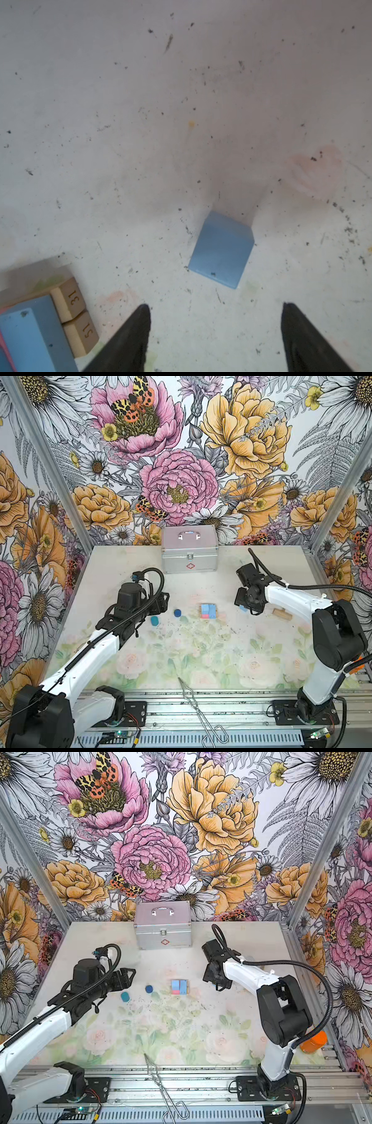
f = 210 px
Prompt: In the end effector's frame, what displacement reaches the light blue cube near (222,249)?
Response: Looks like 0.2in right, 0.4in up and 1.2in forward.

